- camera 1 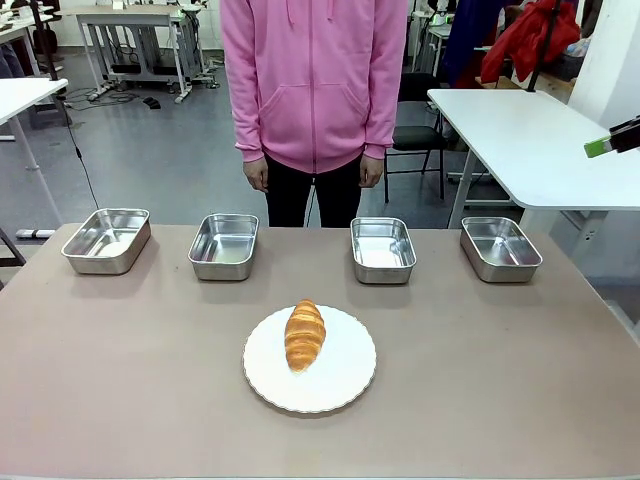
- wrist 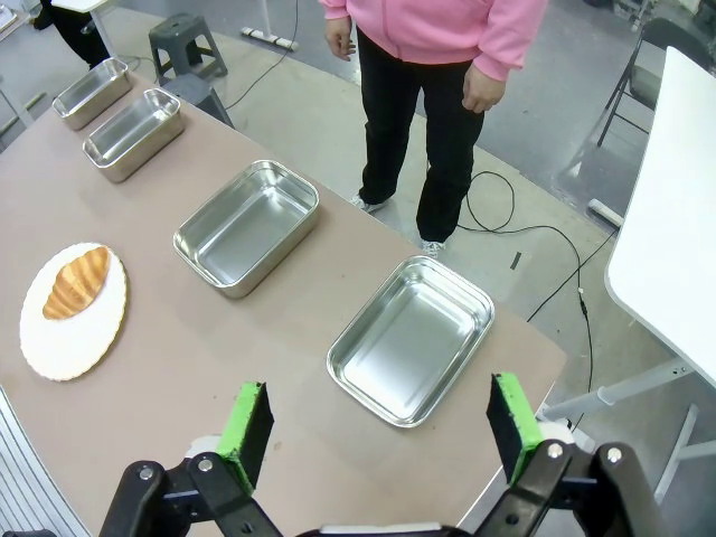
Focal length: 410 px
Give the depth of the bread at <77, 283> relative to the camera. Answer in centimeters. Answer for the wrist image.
48.1 centimeters

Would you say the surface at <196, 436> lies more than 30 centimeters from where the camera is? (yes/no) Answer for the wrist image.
Yes

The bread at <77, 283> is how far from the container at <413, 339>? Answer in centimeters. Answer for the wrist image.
47.6 centimeters

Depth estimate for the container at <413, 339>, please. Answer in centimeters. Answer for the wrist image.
49.2 centimeters

